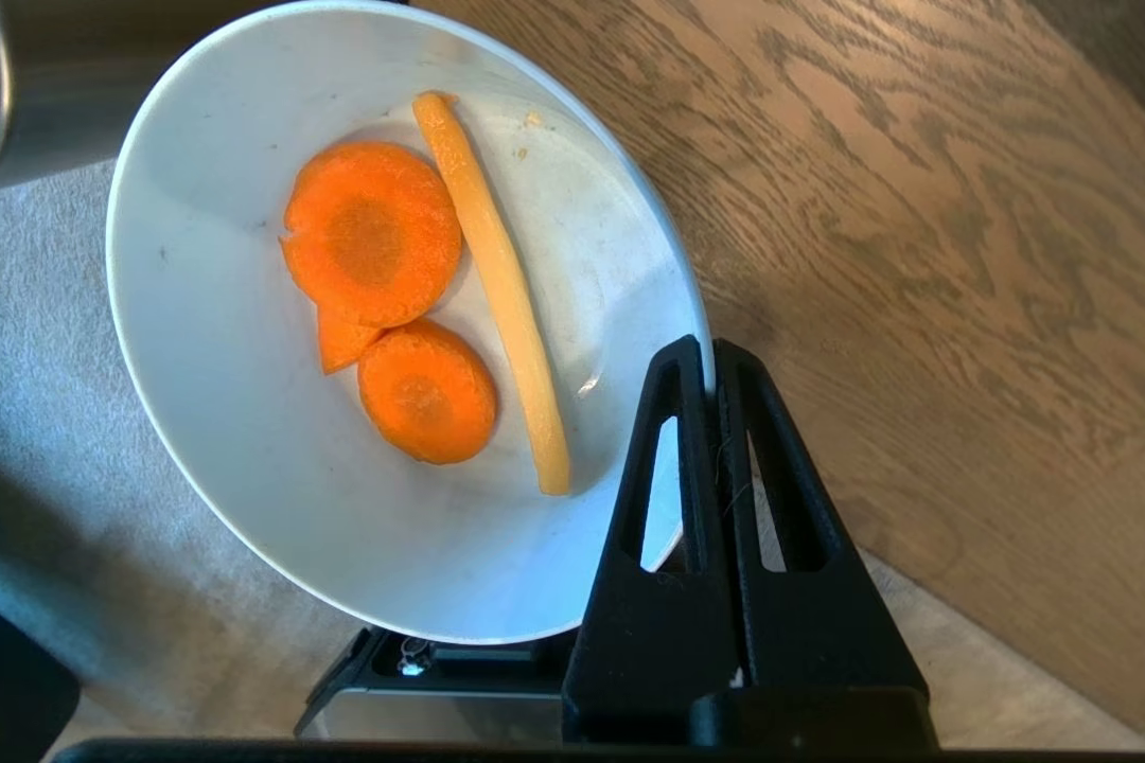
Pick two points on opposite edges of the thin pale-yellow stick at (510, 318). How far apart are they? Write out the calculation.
True size ≈ 9.2 cm
Edge pixels: (435, 93), (569, 492)
Size in the image = √((569 − 435)² + (492 − 93)²) = 421 px
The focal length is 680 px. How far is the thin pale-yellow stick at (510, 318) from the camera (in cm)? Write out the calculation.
Depth = focal length × true size ÷ size in the image = 680 × 9.2 ÷ 421 = 14.9 cm
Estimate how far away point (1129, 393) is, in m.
0.585
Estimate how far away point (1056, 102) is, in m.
0.479
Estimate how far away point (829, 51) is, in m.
0.484
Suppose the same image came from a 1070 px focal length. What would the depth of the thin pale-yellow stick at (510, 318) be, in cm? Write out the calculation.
Depth = focal length × true size ÷ size in the image = 1070 × 9.2 ÷ 421 = 23.4 cm
